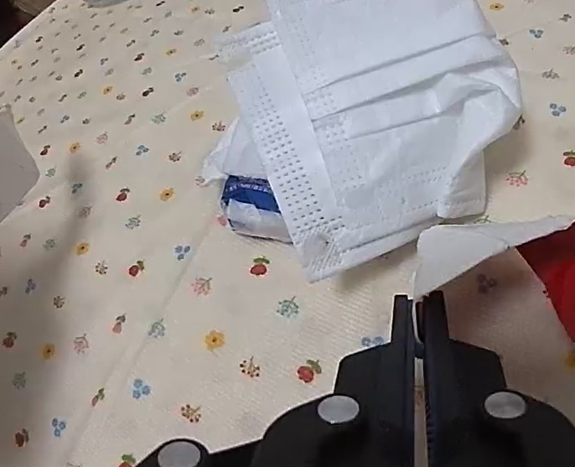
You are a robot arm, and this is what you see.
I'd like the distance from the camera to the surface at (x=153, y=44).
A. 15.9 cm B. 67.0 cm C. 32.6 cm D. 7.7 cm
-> C
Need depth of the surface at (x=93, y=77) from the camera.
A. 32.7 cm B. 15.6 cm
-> A
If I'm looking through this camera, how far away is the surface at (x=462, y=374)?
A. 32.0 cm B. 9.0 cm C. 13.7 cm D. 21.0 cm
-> B
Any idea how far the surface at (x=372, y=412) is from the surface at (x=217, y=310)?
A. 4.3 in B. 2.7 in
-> A
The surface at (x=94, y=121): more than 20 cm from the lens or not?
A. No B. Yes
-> B
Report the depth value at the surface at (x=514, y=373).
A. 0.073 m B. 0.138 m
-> B
